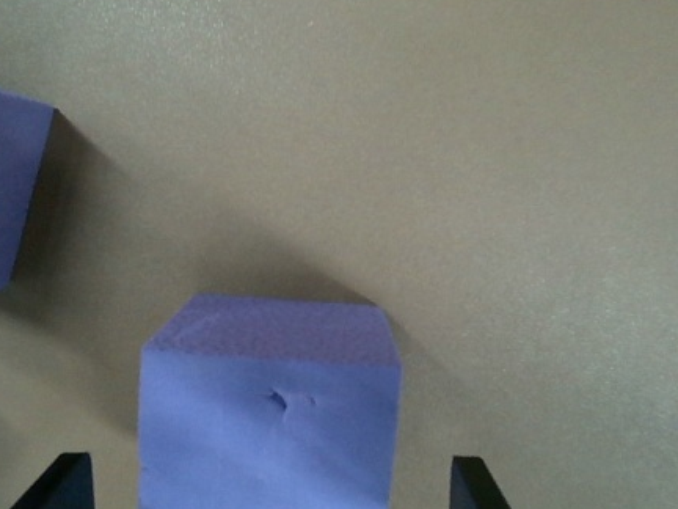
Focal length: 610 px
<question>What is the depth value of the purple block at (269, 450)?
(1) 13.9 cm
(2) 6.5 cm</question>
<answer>1</answer>
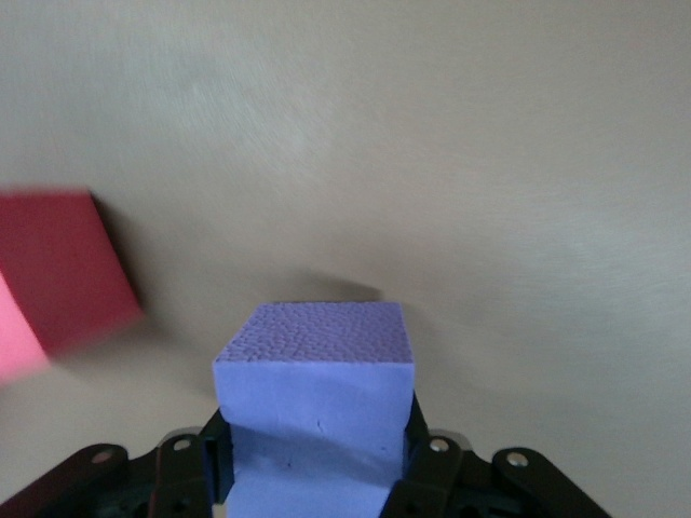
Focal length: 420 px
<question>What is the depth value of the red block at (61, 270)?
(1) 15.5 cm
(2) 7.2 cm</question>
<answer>1</answer>
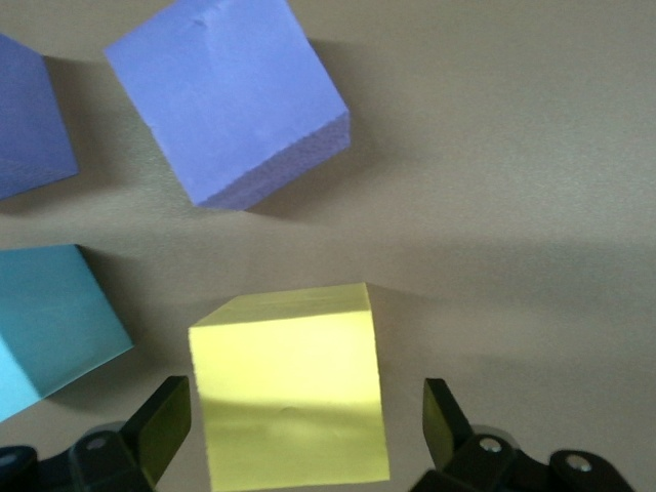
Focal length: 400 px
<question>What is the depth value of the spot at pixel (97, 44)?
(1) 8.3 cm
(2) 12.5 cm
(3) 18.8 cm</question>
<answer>3</answer>
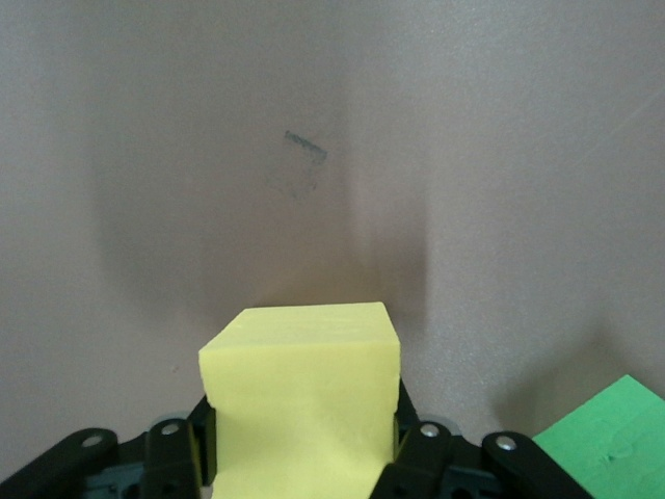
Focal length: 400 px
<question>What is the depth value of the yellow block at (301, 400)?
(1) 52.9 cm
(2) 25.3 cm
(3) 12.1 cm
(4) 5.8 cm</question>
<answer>3</answer>
